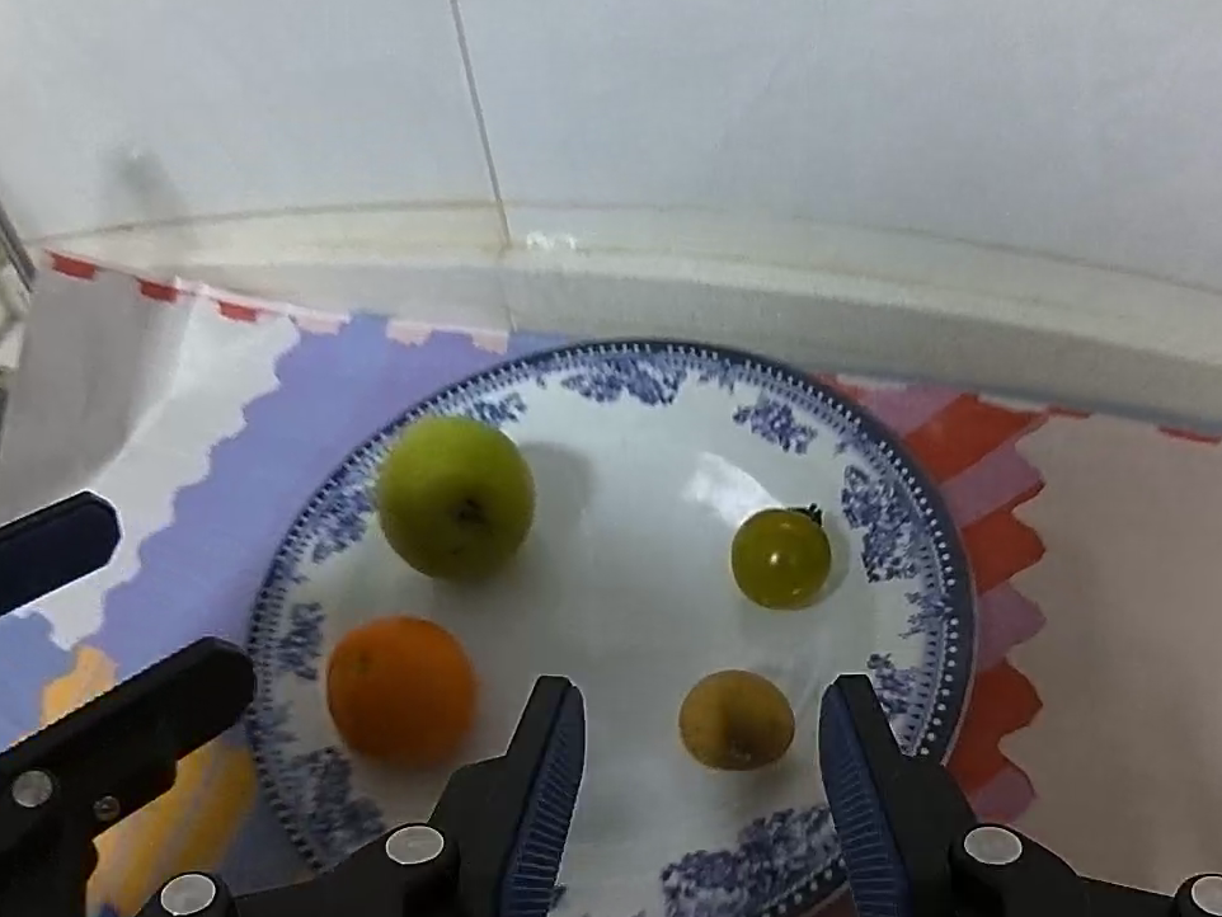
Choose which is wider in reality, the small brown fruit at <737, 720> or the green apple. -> the green apple
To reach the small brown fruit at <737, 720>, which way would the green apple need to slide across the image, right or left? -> right
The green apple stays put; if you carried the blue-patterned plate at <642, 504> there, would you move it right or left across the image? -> left
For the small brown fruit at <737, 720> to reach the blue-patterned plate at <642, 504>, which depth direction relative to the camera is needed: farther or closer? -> farther
